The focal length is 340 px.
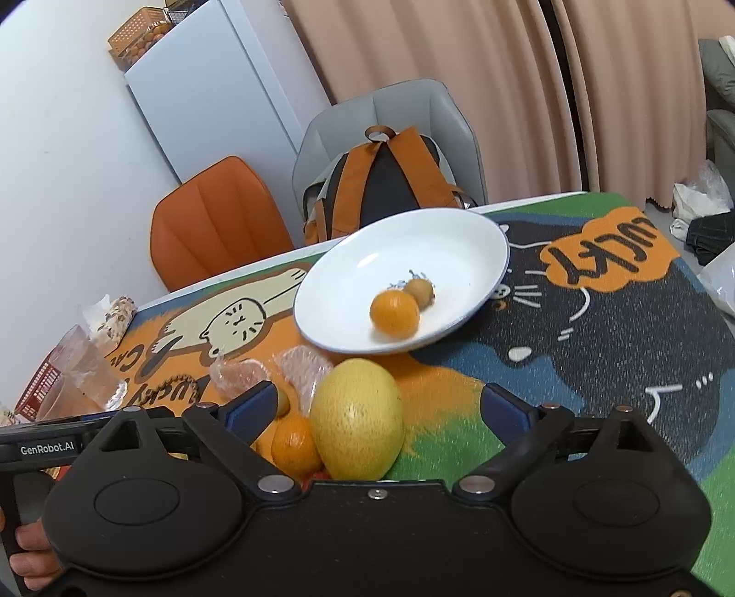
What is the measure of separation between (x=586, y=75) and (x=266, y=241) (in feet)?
4.641

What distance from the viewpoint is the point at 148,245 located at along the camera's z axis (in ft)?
3.151

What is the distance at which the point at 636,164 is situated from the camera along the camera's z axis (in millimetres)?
1159

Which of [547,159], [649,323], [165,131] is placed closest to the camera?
[649,323]

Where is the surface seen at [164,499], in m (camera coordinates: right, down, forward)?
(-0.038, 0.035, 0.044)

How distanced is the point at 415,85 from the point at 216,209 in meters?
0.732

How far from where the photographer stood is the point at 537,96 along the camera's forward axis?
1090 mm

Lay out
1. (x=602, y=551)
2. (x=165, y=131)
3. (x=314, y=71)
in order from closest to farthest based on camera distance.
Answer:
1. (x=602, y=551)
2. (x=165, y=131)
3. (x=314, y=71)

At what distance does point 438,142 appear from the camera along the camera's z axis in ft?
2.171

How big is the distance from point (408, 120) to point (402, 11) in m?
0.770

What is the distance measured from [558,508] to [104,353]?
2.538ft

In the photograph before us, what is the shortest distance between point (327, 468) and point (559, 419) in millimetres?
151

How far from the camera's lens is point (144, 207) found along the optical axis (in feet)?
3.124

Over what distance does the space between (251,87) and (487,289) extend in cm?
100.8

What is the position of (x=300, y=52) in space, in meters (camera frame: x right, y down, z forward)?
(-0.305, -0.994, 1.070)

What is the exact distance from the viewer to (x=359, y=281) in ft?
1.194

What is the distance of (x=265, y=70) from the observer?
0.818 metres

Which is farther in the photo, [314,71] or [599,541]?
[314,71]

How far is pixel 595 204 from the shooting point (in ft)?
1.093

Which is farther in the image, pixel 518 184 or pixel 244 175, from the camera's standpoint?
pixel 518 184

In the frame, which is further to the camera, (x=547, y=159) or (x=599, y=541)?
(x=547, y=159)

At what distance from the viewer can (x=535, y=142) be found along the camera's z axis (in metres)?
1.253

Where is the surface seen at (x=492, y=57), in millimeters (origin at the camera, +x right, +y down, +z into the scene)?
(454, -967, 1040)
